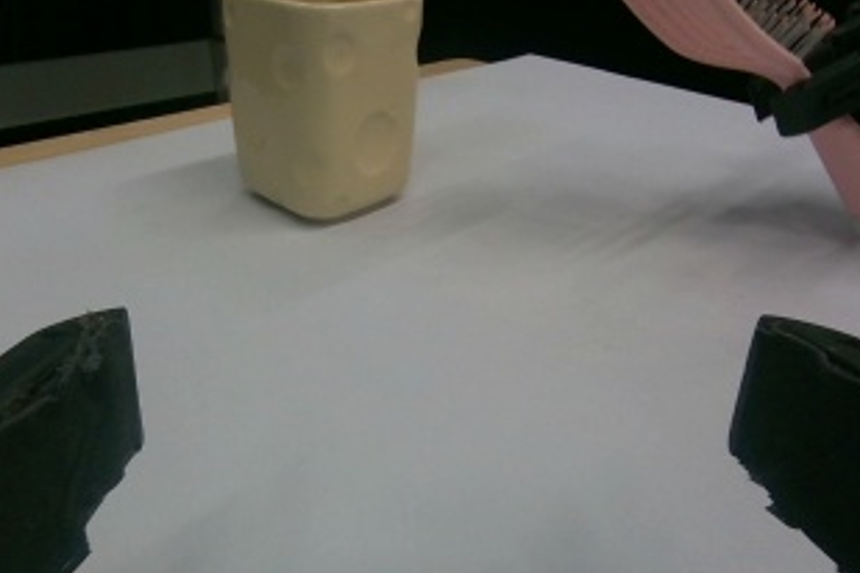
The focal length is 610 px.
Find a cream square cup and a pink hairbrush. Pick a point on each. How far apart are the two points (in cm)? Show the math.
Cream square cup: pixel (324, 34), depth ≈ 27.1 cm
Pink hairbrush: pixel (736, 23), depth ≈ 26.3 cm
Gap in the image plane ≈ 18.2 cm
Depth gap = 27.1 - 26.3 = 0.8 cm
Distance = √(gap in the image plane² + depth gap²) = √(18.2² + 0.8²) = 18.2 cm
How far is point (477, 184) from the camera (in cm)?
38.9
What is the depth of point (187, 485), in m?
0.19
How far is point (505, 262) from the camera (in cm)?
30.7
